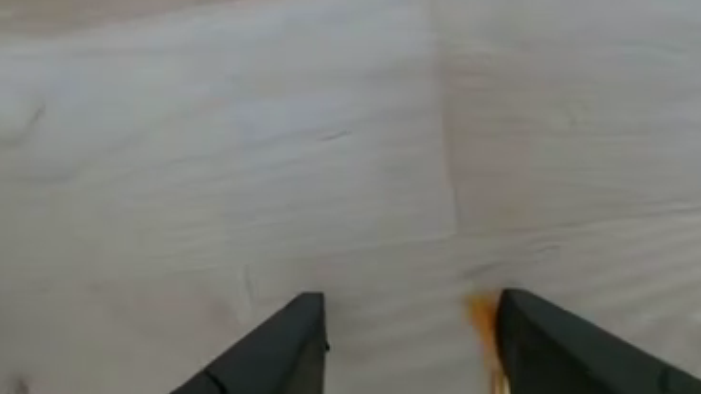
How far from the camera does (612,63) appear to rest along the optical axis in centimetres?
10.2

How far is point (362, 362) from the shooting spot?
115 mm

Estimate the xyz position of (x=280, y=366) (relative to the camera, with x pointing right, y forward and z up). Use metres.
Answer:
(-0.009, 0.075, -0.021)

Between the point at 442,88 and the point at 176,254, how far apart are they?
5.7 centimetres

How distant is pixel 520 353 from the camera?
95mm

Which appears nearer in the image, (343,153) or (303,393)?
(303,393)

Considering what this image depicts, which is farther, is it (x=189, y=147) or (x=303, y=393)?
(x=189, y=147)

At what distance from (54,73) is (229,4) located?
0.035m

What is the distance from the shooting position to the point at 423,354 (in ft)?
0.372

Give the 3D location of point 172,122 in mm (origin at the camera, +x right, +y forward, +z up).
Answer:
(-32, 111, 13)

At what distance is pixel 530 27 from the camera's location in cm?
10.2

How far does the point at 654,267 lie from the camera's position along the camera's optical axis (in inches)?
4.20

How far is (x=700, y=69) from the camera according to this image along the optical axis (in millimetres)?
101

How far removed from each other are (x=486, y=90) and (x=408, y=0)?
0.065ft

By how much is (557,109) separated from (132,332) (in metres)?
0.088

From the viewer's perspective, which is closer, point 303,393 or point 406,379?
point 303,393

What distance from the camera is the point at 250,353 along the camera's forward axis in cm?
8.0

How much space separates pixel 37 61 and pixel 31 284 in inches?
1.66

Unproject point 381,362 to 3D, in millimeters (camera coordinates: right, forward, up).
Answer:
(6, 114, -31)

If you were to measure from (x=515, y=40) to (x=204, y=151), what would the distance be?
0.057 m

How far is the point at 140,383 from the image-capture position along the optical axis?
120mm
